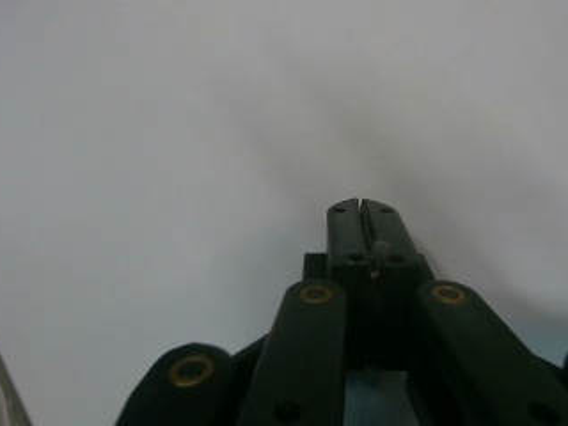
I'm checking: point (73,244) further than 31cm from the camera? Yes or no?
no

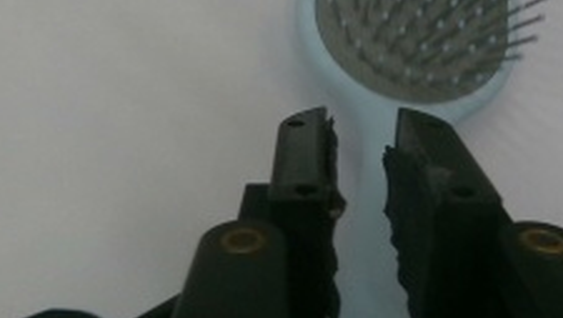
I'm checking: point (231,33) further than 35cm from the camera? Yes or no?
no

